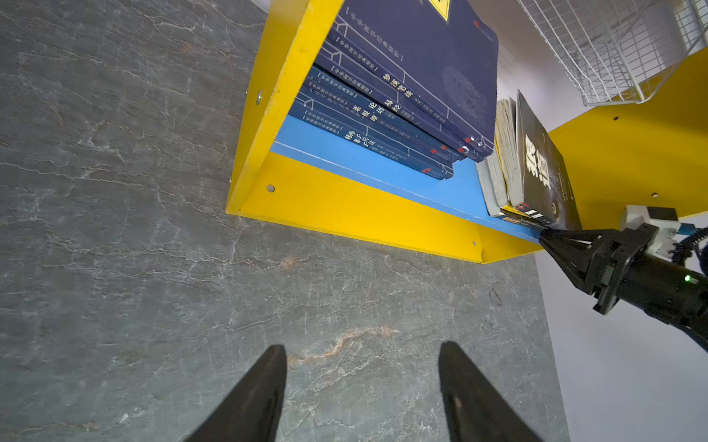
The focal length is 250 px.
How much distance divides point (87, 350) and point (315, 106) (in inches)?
9.78

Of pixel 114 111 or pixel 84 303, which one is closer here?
pixel 84 303

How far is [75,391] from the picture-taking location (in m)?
0.183

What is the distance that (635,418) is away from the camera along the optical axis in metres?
0.483

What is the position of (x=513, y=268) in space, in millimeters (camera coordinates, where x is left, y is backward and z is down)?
(-382, -616, 118)

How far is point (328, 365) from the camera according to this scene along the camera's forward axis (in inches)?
11.42

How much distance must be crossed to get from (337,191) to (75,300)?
10.75 inches

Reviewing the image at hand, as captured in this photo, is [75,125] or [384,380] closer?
[75,125]

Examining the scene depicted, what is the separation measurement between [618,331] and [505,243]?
326 mm

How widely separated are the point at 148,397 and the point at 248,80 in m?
0.350

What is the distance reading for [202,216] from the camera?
265mm

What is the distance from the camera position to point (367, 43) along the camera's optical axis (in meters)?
0.160

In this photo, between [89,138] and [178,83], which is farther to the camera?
[178,83]

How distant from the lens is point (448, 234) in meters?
0.488

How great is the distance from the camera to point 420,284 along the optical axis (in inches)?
16.36

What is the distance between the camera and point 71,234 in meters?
0.207

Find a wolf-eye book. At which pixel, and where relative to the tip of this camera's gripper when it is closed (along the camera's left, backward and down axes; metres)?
(544, 164), offset (-0.263, -0.258, -0.121)

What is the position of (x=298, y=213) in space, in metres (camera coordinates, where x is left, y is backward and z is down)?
(0.076, -0.317, -0.005)
